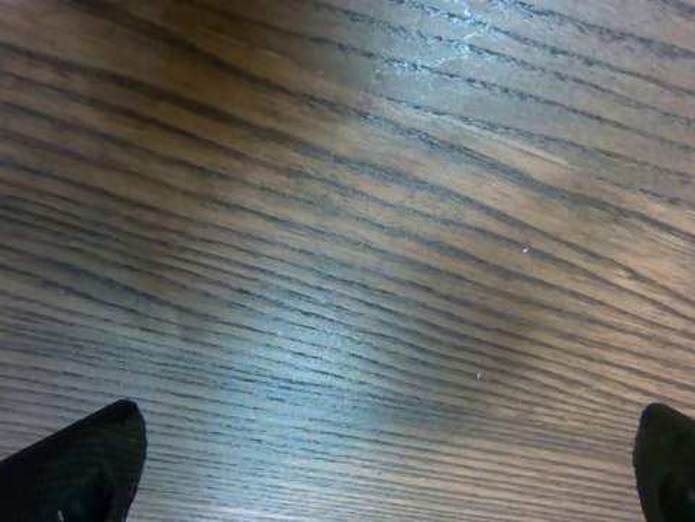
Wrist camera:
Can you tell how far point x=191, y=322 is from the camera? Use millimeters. 115
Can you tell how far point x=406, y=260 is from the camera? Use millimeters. 112
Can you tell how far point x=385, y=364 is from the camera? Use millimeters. 124
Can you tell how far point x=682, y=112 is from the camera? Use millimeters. 102
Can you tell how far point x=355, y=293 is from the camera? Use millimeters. 115
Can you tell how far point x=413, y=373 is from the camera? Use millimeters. 126
